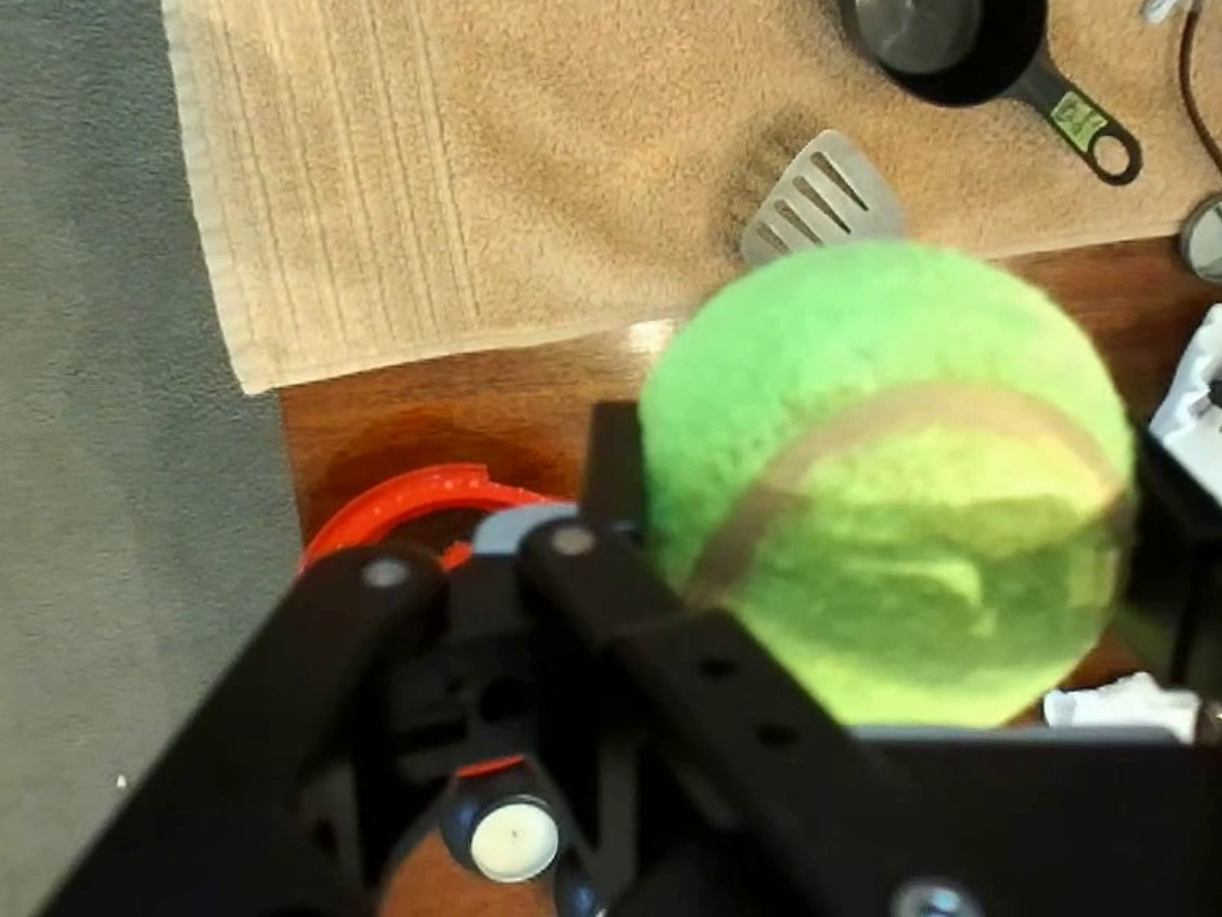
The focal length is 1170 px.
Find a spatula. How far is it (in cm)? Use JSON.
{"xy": [828, 194], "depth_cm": 51.2}
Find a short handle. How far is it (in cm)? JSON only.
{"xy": [1067, 109], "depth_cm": 51.2}
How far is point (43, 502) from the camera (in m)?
1.336
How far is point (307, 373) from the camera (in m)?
0.518
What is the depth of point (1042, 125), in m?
0.545
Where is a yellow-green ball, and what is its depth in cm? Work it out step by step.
Pixel: (885, 486)
Edges: (647, 484), (1133, 484)
Size in pixels = 1133 − 647 = 486 px
Physical size ≈ 5.8 cm
Distance = focal length × physical size / size in pixels = 1170 × 5.8 / 486 = 14.0 cm
